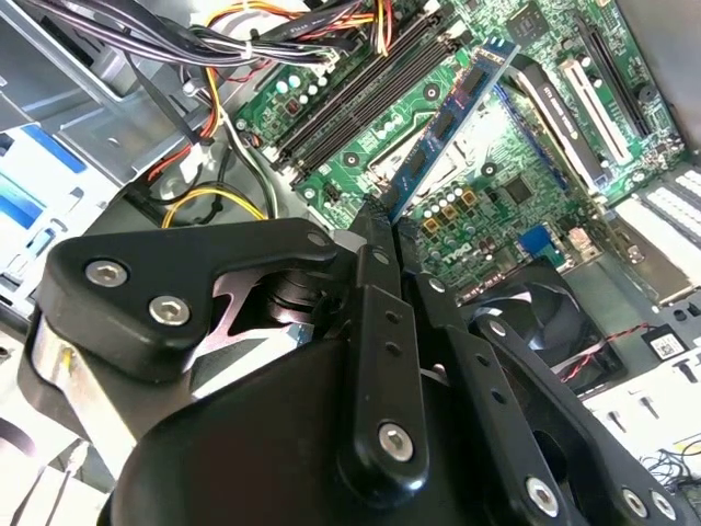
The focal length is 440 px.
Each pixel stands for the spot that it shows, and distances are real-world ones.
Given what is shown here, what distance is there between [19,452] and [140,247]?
1.471 feet

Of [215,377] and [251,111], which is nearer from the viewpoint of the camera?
[215,377]

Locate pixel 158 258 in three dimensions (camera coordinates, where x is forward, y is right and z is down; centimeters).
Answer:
(8.4, -3.7, -0.1)

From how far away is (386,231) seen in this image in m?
0.14

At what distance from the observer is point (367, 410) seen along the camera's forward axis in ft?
0.22

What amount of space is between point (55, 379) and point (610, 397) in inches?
10.13

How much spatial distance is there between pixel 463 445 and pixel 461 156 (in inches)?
10.84

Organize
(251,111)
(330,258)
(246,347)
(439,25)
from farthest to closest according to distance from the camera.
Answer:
(251,111) → (439,25) → (246,347) → (330,258)

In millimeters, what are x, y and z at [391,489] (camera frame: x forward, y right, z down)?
(60, 6, 32)

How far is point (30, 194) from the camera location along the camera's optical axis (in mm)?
181

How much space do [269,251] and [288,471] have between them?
2.05 inches

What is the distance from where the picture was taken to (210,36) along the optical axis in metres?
0.23

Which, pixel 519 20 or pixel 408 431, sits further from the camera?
pixel 519 20

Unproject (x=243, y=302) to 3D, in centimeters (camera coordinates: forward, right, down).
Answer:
(11.0, -2.7, 1.1)

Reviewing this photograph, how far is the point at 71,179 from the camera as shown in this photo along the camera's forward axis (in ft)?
0.60

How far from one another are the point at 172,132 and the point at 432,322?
20.1 cm

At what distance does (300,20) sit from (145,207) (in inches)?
8.09

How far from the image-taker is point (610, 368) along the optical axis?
9.60 inches

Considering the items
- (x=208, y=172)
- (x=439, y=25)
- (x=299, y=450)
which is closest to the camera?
(x=299, y=450)

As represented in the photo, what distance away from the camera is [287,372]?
0.250ft

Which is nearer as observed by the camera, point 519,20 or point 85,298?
point 85,298

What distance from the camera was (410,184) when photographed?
15.8 cm

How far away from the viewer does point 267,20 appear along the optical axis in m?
0.29
